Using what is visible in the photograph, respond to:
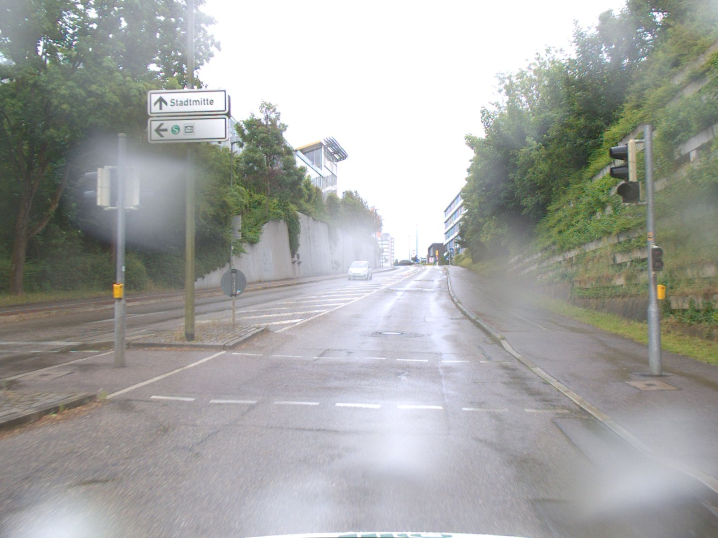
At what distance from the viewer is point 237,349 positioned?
13081 millimetres

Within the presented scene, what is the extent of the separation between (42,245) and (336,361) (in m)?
23.0

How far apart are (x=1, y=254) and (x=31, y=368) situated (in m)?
21.2

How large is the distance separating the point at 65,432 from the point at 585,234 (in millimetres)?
21209

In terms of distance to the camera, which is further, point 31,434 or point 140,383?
point 140,383

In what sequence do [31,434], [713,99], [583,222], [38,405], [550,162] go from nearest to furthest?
[31,434], [38,405], [713,99], [583,222], [550,162]

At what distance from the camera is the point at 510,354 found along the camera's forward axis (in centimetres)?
1277

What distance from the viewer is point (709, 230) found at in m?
14.0

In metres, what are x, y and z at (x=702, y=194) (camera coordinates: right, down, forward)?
(6.73, -1.39, 14.20)

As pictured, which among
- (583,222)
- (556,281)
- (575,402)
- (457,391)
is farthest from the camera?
(556,281)

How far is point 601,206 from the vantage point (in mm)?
24052

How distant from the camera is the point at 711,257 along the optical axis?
13569 millimetres

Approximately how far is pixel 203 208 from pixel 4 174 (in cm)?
971

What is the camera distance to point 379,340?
14.5 metres

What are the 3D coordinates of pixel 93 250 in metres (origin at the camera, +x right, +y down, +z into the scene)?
(-13.59, -0.90, 37.08)

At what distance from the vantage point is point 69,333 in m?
16.0

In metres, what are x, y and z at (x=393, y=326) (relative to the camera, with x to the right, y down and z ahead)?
(0.86, 1.35, 17.96)

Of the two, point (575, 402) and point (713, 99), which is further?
point (713, 99)

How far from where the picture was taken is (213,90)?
13409mm

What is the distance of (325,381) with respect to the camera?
9665 millimetres

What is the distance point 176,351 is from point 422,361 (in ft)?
14.3

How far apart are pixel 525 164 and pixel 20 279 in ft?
79.2

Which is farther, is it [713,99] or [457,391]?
[713,99]
